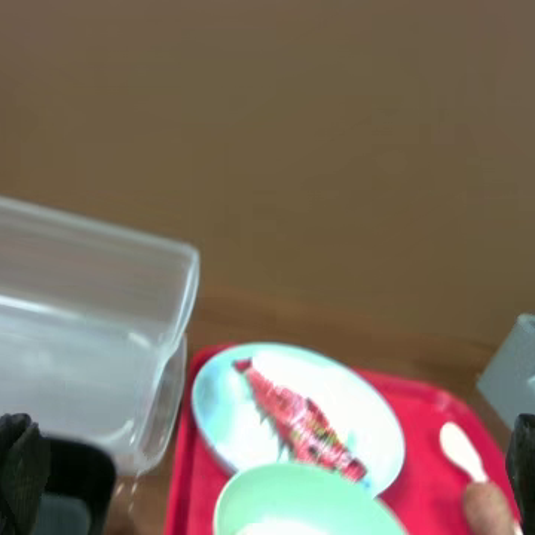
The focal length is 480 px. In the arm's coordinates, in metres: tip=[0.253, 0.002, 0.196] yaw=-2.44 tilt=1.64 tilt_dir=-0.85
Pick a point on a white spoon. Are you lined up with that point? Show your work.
White spoon: at (459, 451)
Where the gripper would land if lowered straight down: below the picture
Gap right in the picture ≈ 0.236 m
Gap up in the picture ≈ 0.276 m
Picture right, in the arm's axes = (cos(yaw), sin(yaw)) = (cos(-2.44), sin(-2.44)) = (-0.764, -0.645)
Picture up, in the arm's axes = (-sin(yaw), cos(yaw)) = (0.645, -0.764)
Move = gap right * picture right + gap up * picture up = 0.236 * (-0.764, -0.645) + 0.276 * (0.645, -0.764) = (-0.002, -0.363) m
New position = tip + move = (0.253, 0.002) + (-0.002, -0.363) = (0.251, -0.361) m
Length of the move = sqrt((-0.002)^2 + (-0.363)^2) = 0.363 m
Lined up (within 0.02 m)? 0.363 >= 0.02, so no
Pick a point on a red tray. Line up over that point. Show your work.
Red tray: at (422, 495)
Where the gripper would land if lowered straight down: below the picture
Gap right in the picture ≈ 0.186 m
Gap up in the picture ≈ 0.220 m
Picture right, in the arm's axes = (cos(yaw), sin(yaw)) = (cos(-2.44), sin(-2.44)) = (-0.764, -0.645)
Picture up, in the arm's axes = (-sin(yaw), cos(yaw)) = (0.645, -0.764)
Move = gap right * picture right + gap up * picture up = 0.186 * (-0.764, -0.645) + 0.220 * (0.645, -0.764) = (0.000, -0.288) m
New position = tip + move = (0.253, 0.002) + (0.000, -0.288) = (0.253, -0.286) m
Length of the move = sqrt(0.000^2 + (-0.288)^2) = 0.288 m
Lined up already (within 0.02 m)? 0.288 >= 0.02, so no
